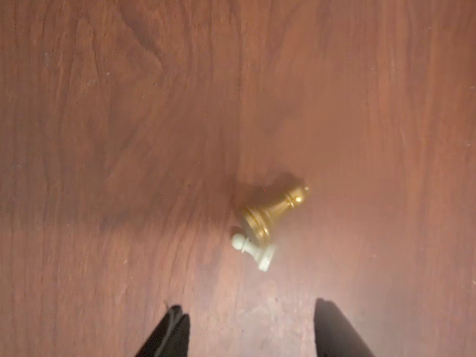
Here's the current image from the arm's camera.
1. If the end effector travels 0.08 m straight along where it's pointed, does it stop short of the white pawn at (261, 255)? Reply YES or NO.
NO
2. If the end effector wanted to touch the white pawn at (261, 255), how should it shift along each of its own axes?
0.003 m to the right, 0.031 m down, 0.051 m forward
